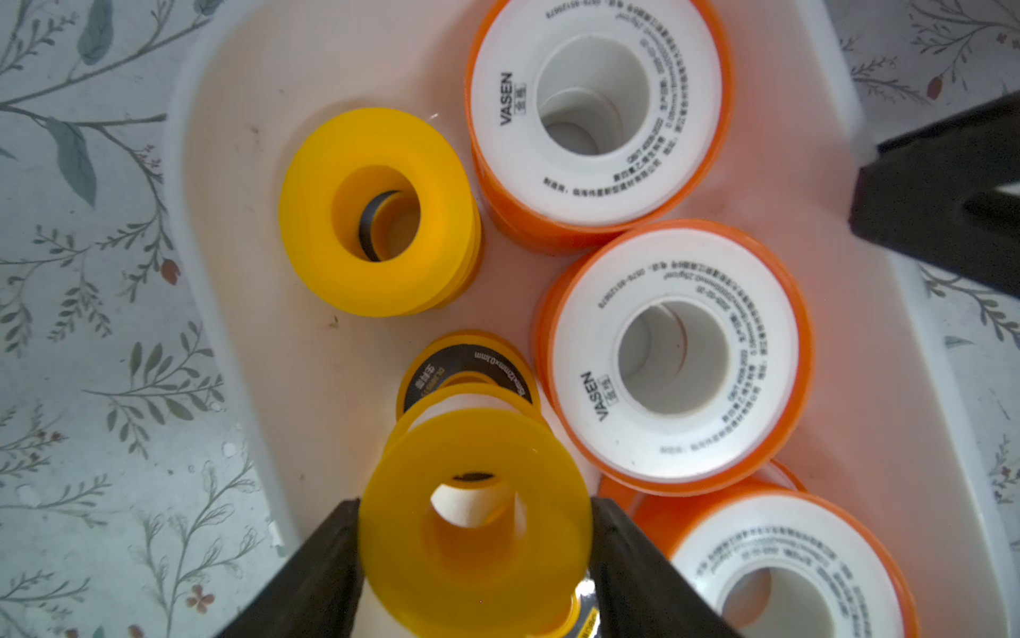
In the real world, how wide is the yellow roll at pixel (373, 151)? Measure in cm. 5.7 cm
